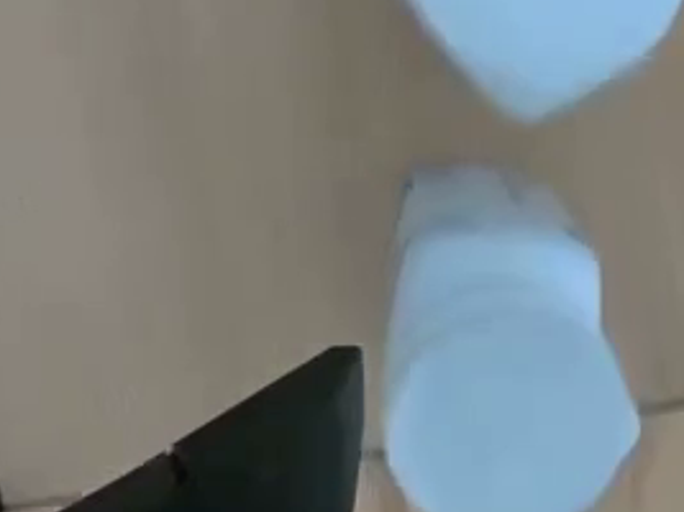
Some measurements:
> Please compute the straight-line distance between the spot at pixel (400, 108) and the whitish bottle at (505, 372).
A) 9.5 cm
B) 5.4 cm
A
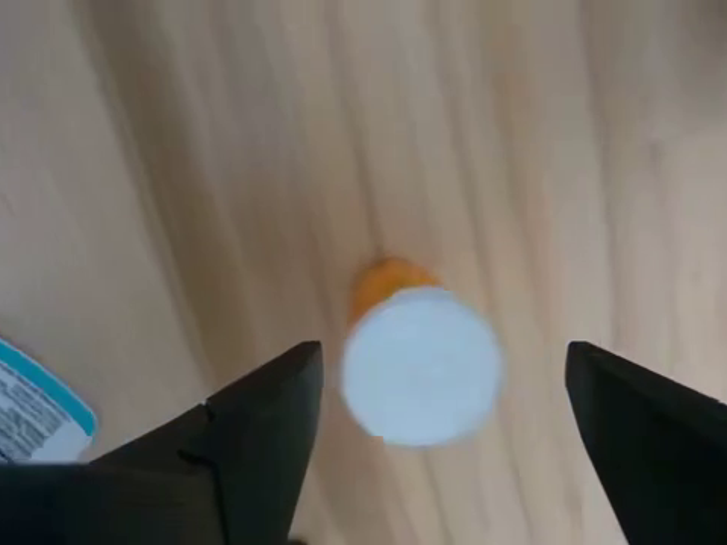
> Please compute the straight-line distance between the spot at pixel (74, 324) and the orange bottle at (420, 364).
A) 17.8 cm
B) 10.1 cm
B
